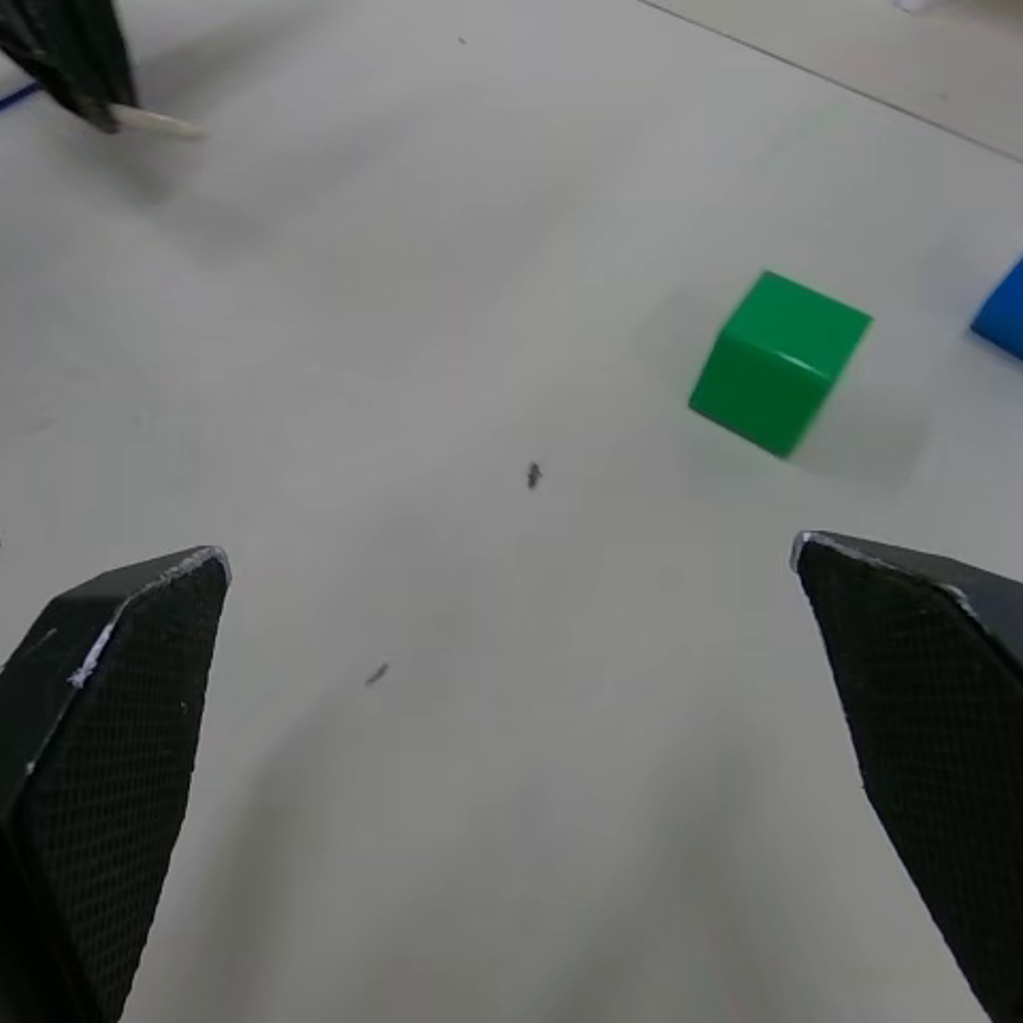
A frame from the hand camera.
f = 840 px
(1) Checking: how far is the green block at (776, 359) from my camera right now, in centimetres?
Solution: 19.9 centimetres.
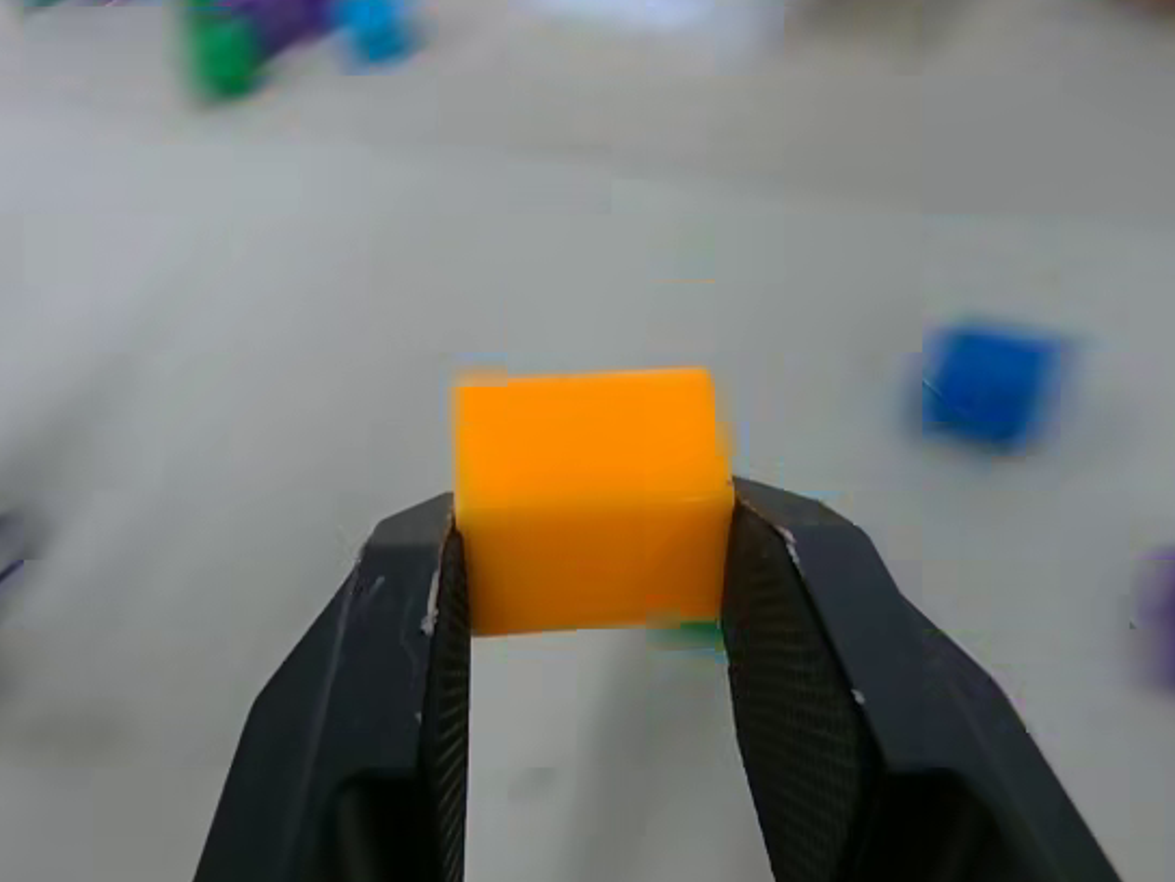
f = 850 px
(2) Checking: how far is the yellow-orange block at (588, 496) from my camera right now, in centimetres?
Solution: 8.7 centimetres.
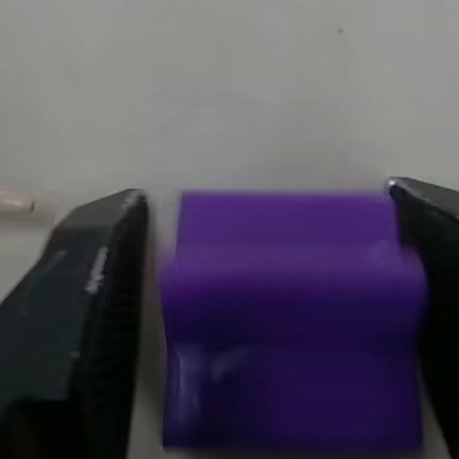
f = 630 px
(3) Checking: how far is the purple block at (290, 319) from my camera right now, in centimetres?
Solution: 7.6 centimetres.
